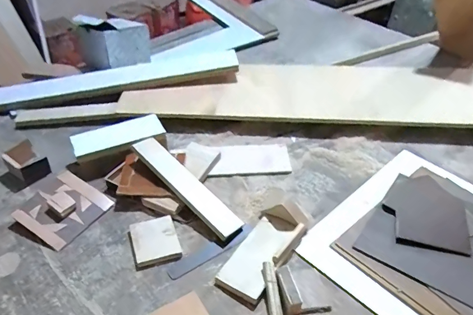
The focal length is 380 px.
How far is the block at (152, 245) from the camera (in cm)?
59.6
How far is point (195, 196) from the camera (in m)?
0.624
